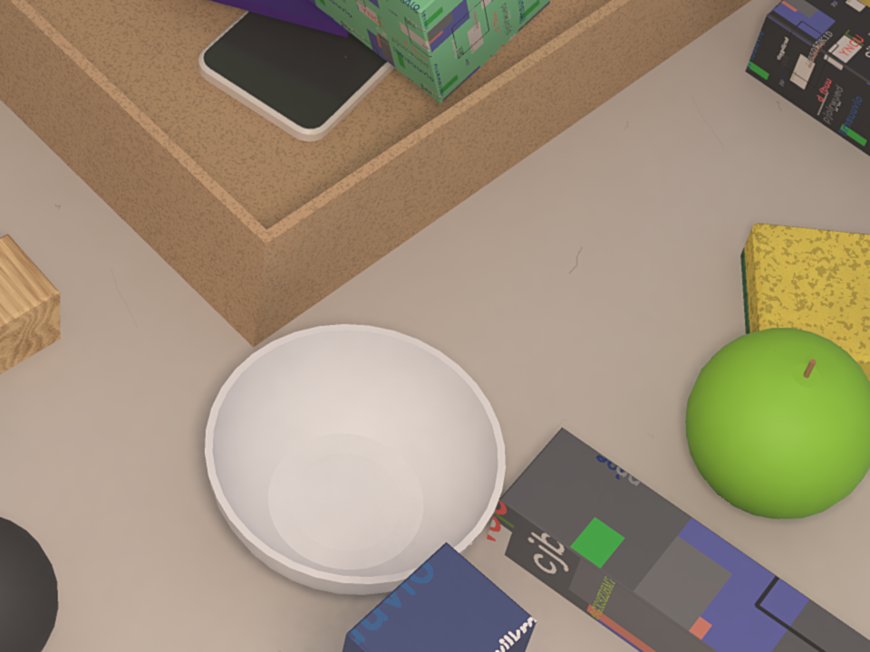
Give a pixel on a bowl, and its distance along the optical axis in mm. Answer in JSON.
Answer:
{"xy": [352, 456], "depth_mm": 909}

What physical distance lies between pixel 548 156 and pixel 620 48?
60 mm

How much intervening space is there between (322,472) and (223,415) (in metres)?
0.055

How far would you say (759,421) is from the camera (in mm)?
871

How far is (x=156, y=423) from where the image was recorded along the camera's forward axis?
35.81 inches

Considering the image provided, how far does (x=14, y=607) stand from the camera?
0.792 m

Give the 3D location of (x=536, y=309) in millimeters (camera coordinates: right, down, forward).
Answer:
(45, -7, 969)

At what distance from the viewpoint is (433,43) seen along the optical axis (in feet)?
3.067

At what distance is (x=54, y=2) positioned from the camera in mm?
1028

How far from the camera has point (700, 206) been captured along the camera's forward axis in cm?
101.4

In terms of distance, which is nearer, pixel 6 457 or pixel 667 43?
pixel 6 457

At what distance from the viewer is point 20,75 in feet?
3.162

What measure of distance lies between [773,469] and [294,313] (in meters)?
0.218

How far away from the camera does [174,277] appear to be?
95.2cm

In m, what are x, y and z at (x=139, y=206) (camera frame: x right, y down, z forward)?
(-0.128, -0.052, 0.946)

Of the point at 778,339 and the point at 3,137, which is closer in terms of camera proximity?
the point at 778,339

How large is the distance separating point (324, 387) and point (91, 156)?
0.151 meters

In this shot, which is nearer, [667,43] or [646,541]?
[646,541]
